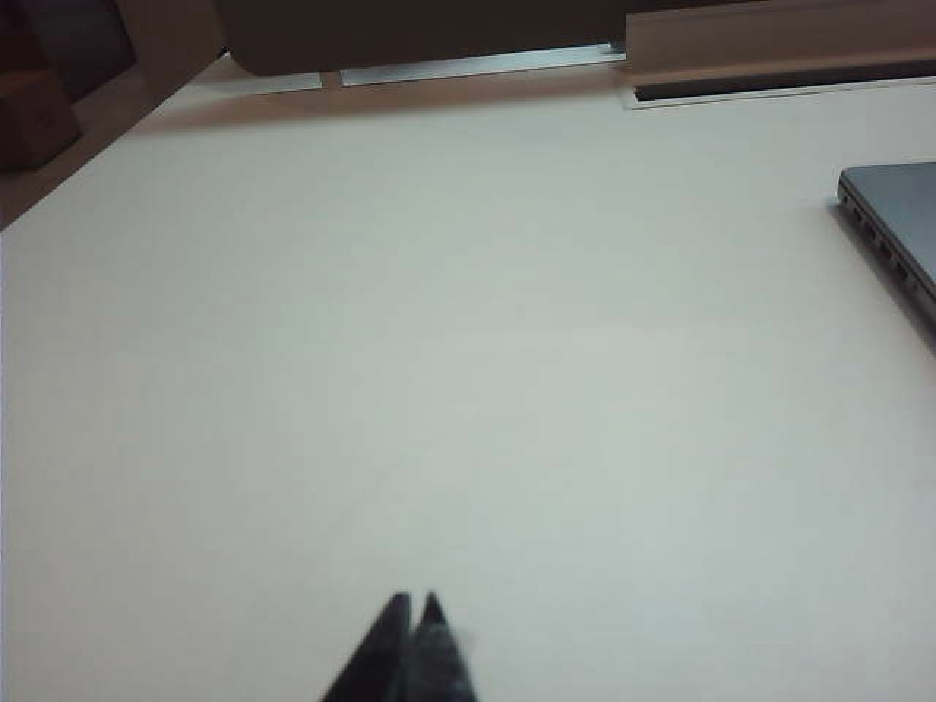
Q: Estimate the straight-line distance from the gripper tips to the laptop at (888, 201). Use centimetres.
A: About 38.7 centimetres.
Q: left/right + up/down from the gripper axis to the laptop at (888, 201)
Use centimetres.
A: Right: 23.5 centimetres and down: 2.7 centimetres.
